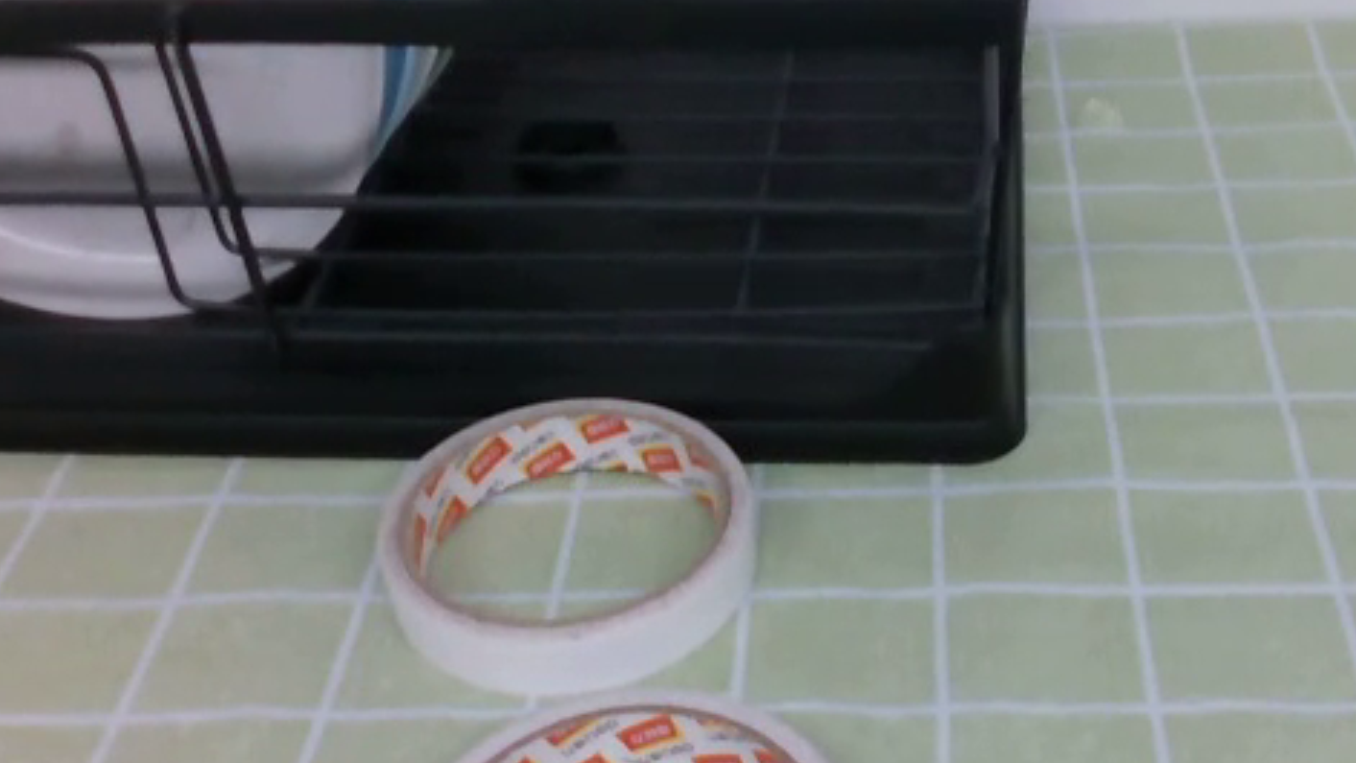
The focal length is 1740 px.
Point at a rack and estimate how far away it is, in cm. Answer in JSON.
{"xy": [718, 194], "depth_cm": 55.0}
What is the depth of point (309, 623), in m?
0.438
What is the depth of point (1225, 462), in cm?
47.8
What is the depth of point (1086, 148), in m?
0.612
